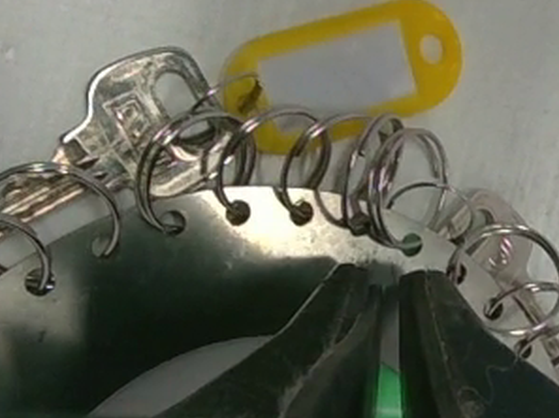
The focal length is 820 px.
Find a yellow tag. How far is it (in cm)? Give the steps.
Location: (371, 61)
Endpoints: (230, 57), (460, 57)
Size in the image = 460 - 230 = 230 px
Real size ≈ 4.6 cm
Depth = focal length × real size / size in the image = 820 × 4.6 / 230 = 16.4 cm
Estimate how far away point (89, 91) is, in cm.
13.7
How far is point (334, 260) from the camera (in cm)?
15.6
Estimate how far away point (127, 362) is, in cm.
14.0
